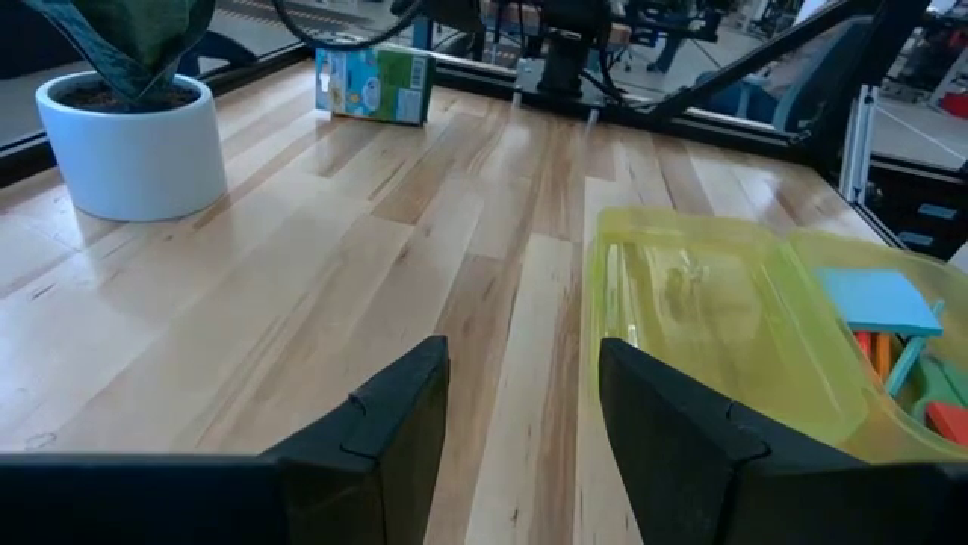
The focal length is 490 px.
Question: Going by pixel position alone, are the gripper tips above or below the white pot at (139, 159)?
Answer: In the image, the gripper tips are below the white pot at (139, 159).

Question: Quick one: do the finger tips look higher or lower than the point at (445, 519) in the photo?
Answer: In the photo, the finger tips appear higher than the point at (445, 519).

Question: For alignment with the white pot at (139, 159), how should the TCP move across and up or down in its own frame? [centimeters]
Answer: It's 23.0 cm to the left and 2.0 cm up.

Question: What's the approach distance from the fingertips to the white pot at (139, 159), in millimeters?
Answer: I'd say 215 mm.

